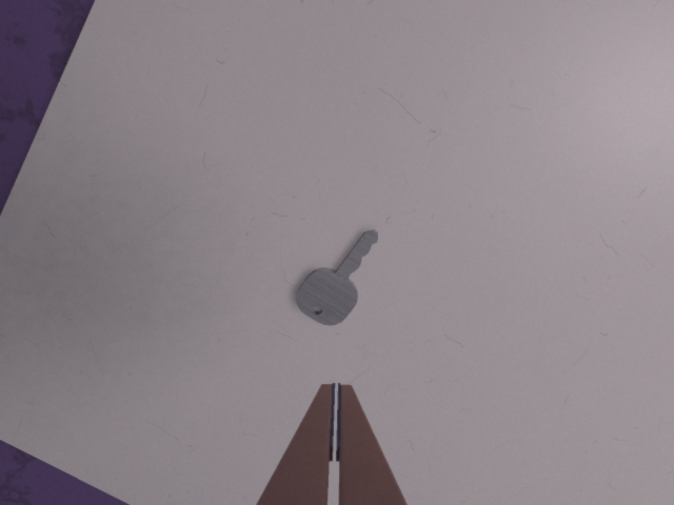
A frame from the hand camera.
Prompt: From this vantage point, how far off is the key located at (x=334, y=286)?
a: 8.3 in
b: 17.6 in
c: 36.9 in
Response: a

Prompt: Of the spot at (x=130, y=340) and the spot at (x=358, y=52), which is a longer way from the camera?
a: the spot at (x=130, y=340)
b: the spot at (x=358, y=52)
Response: a

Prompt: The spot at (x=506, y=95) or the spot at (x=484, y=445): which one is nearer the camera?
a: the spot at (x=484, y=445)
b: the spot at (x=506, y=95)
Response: b

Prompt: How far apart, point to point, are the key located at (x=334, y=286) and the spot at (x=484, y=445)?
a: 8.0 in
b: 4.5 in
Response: b

